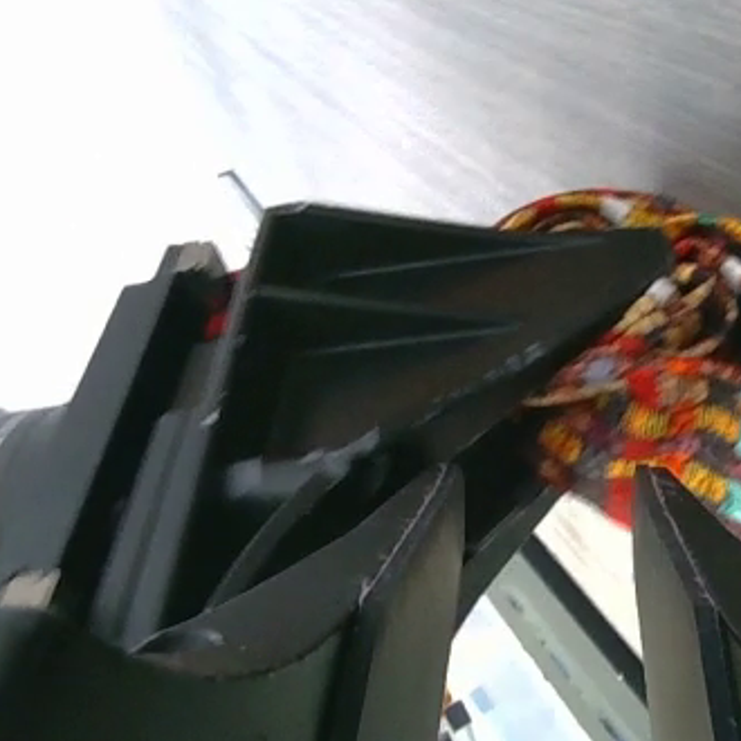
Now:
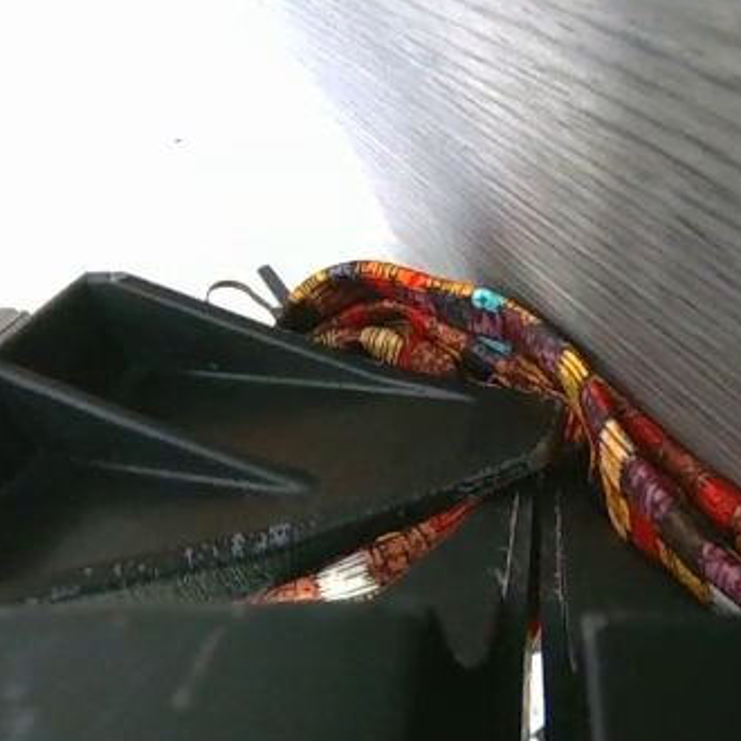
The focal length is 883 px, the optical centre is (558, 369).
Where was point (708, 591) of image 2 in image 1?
on the gripper
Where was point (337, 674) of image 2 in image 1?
on the gripper
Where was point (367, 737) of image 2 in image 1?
on the gripper
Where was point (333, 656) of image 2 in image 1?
on the gripper
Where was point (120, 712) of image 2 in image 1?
on the gripper
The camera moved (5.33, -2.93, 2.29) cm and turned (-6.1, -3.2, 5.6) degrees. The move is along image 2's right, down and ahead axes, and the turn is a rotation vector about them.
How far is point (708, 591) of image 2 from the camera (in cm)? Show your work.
Match in image 1: it moves with the camera, so can't triangulate
Estimated depth ~ 9.2 cm
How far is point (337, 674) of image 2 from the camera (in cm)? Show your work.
Match in image 1: it moves with the camera, so can't triangulate
Estimated depth ~ 3.7 cm
